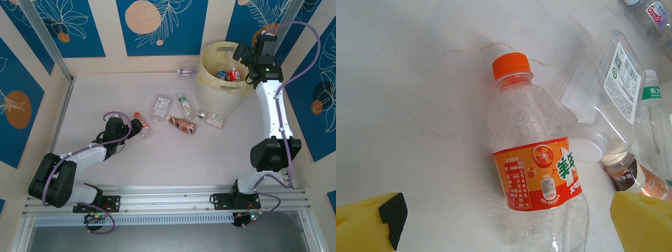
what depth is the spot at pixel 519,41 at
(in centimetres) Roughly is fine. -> 22
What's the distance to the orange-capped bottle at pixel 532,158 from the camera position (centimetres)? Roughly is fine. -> 13
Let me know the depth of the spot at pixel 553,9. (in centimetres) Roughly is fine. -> 27
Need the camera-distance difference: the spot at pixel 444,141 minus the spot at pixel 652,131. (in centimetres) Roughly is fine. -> -14
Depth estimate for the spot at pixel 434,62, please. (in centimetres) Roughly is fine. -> 16
